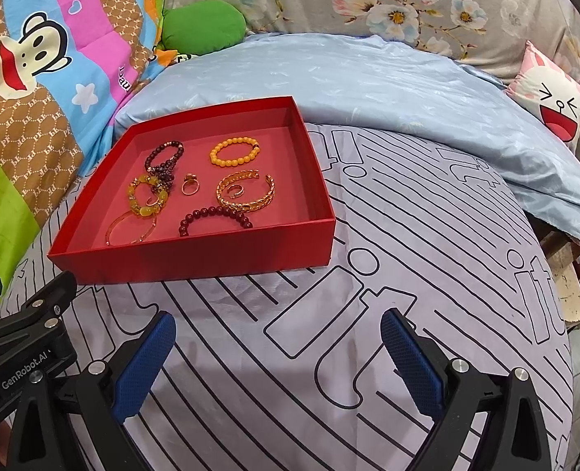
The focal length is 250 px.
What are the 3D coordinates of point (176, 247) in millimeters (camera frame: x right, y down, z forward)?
(-73, 7, 153)

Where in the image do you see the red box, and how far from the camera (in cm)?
[203, 254], 16.2 cm

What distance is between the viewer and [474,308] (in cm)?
15.8

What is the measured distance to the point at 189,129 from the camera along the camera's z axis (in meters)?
0.320

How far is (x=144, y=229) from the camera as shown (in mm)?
223

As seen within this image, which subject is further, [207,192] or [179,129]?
[179,129]

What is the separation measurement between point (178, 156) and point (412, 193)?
287mm

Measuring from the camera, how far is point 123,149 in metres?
0.279

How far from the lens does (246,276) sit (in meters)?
0.188

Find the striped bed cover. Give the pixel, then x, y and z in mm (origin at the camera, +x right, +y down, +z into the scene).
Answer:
[420,254], at (110, 15, 195)

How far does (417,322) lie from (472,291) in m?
0.064

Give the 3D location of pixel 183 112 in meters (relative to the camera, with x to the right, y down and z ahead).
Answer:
(-0.145, -0.172, 0.300)

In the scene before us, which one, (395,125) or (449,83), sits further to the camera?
(449,83)

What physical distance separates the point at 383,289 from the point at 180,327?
0.150m

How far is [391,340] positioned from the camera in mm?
97

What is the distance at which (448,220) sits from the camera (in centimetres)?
21.9

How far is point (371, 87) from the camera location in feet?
1.275

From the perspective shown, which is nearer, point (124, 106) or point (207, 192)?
point (207, 192)
